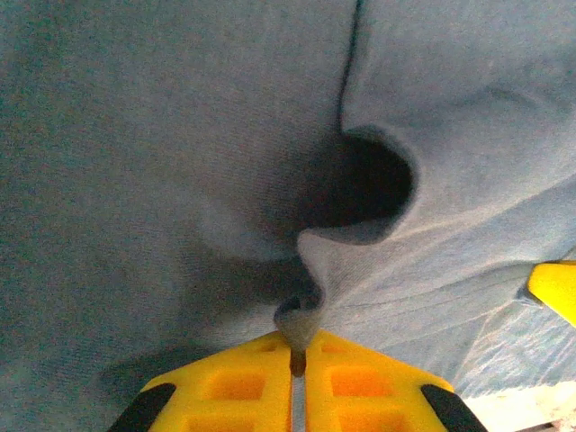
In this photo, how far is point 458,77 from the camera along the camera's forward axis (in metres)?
0.099

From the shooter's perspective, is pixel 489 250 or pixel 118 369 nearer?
pixel 118 369

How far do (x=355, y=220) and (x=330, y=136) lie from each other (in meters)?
0.030

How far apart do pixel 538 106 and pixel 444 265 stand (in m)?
0.063

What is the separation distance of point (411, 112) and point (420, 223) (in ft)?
0.102

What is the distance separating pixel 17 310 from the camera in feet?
0.229

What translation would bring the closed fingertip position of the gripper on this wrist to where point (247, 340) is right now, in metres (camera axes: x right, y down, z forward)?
(-0.015, 0.003, 0.015)

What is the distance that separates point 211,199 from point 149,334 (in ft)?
0.129

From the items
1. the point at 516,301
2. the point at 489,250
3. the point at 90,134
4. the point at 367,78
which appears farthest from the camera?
the point at 516,301

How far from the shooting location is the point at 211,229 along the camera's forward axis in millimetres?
82

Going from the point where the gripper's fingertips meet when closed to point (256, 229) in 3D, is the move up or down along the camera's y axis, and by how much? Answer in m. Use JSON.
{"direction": "up", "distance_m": 0.032}

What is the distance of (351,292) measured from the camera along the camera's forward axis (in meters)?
0.115

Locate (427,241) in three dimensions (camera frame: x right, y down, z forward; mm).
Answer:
(46, 9, 119)

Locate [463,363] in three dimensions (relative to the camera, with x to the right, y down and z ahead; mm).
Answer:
(100, 86, 205)

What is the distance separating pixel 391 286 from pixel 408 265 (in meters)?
0.010

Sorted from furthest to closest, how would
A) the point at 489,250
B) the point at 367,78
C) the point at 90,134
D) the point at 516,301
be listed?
the point at 516,301, the point at 489,250, the point at 367,78, the point at 90,134

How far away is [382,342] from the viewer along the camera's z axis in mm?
150

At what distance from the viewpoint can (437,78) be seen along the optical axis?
0.315 feet

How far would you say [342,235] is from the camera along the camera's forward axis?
0.317 ft

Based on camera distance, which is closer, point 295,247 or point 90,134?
point 90,134

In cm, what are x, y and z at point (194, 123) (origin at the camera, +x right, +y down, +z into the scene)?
(-1.9, -1.8, 6.9)

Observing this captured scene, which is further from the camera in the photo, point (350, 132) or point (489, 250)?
point (489, 250)

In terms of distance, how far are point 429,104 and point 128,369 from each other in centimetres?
10.9

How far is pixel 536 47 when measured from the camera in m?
0.107

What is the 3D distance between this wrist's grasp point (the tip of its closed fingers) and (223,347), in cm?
2.5

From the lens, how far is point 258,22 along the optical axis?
0.215ft

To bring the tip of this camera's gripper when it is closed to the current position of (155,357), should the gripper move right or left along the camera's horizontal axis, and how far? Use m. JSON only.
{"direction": "left", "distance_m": 0.038}
